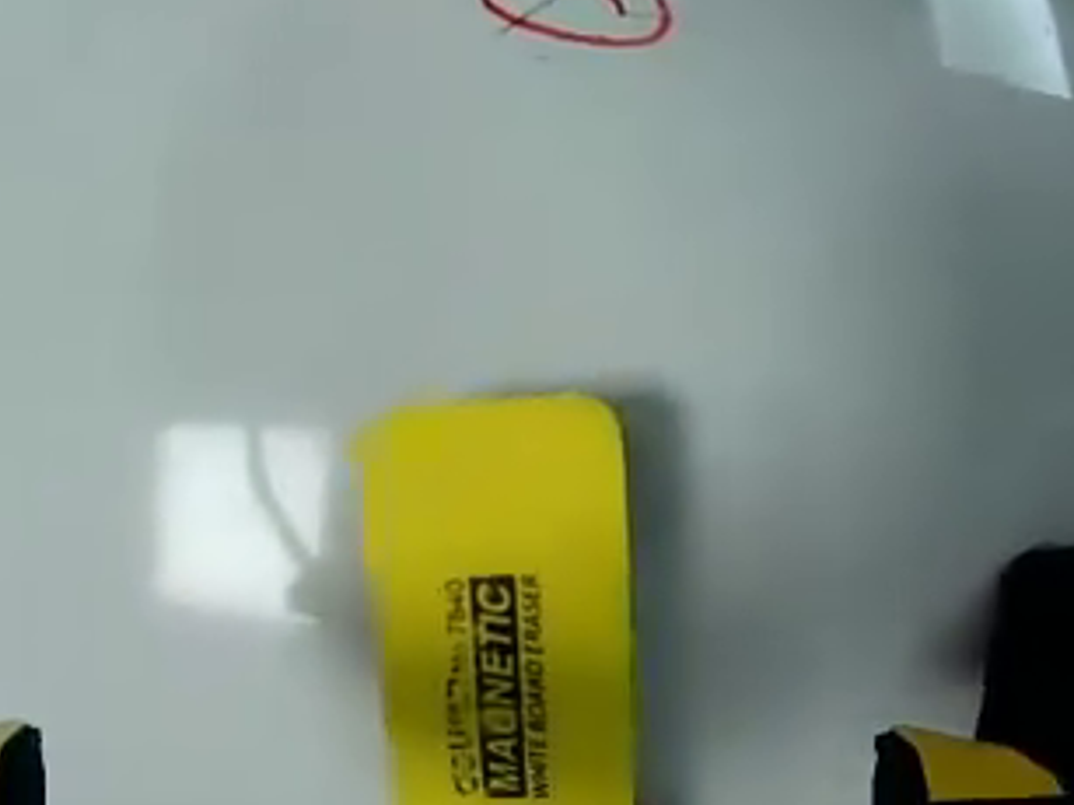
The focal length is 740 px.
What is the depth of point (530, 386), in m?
0.16
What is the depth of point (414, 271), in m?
0.16
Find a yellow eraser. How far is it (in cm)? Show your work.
Pixel: (491, 495)
Edge pixels: (382, 667), (630, 652)
Size in pixels = √((630 - 382)² + (667 - 652)²) = 248 px
Actual size ≈ 4.7 cm
Depth = focal length × actual size / size in pixels = 740 × 4.7 / 248 = 14.0 cm
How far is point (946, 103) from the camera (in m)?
0.14
